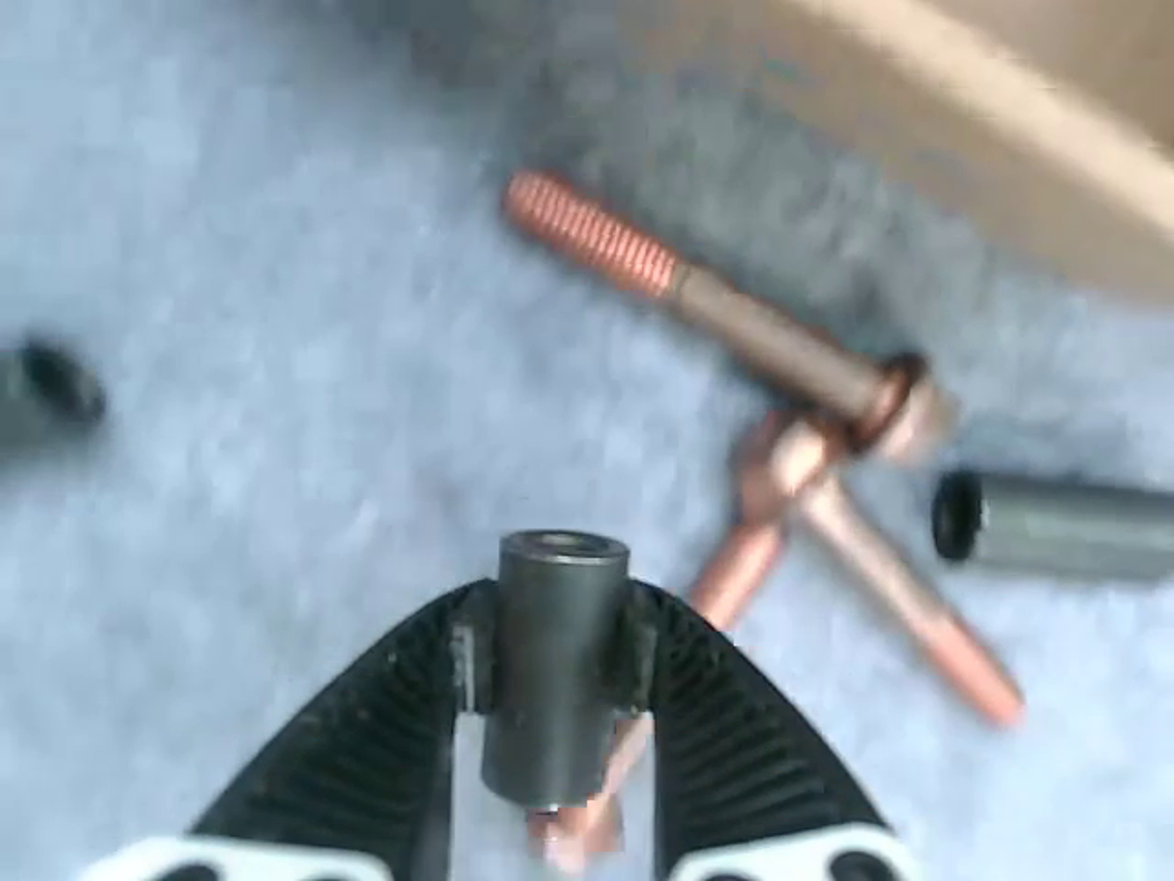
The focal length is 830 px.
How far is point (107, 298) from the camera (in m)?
0.129
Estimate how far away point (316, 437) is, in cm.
13.6
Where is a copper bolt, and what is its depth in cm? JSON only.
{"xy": [899, 413], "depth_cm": 12.2}
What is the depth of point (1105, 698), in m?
0.153
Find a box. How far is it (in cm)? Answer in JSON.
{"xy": [1024, 111], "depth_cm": 7.5}
